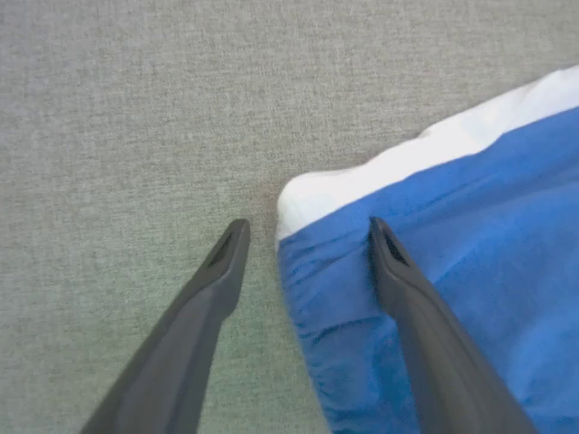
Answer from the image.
depth from camera for the spot at pixel (x=117, y=34)
Round it.
5 inches
For this image, determine the depth of the spot at pixel (x=542, y=14). Round it.
5 inches
What distance separates the spot at pixel (x=74, y=272) from the camera? Round it.
5 inches
Tell me the distance from the viewpoint to the spot at pixel (x=518, y=217). Round it.
4 inches
What is the depth value of the spot at pixel (x=107, y=363)? Round it.
5 inches
quick q: the spot at pixel (x=384, y=377) farther from cam than the spot at pixel (x=442, y=331)?
yes
How far is the spot at pixel (x=542, y=14) located from the spot at pixel (x=384, y=377)? Round it.
7 inches
Can you measure the spot at pixel (x=117, y=34) to the spot at pixel (x=74, y=272)? Round it.
4 inches
